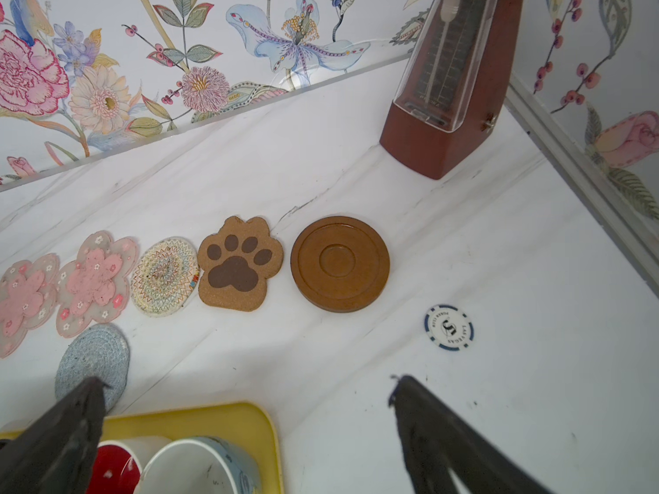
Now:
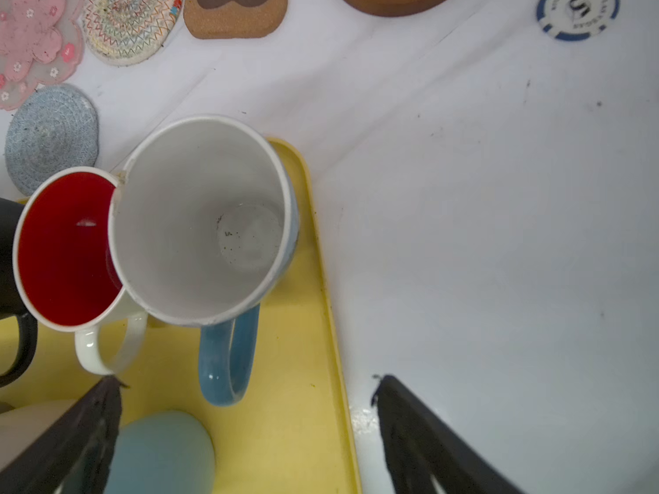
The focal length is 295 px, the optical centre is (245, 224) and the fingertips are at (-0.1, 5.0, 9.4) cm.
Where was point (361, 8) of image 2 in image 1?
[313, 303]
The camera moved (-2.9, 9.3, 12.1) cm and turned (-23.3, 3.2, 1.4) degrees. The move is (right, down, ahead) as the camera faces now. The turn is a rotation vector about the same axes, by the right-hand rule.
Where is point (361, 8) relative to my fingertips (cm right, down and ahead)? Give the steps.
In image 1: (313, 303)
Lens distortion: small, but non-square pixels can throw off triangulation
Depth by eye ≈ 21.8 cm
Right of the camera ≈ 8.6 cm
Down from the camera ≈ -14.9 cm
Offset = (right, down, depth) - fingertips = (8.6, -14.9, 21.8) - (-0.1, 5.0, 9.4) = (8.7, -19.9, 12.4) cm
Between the fingers? no
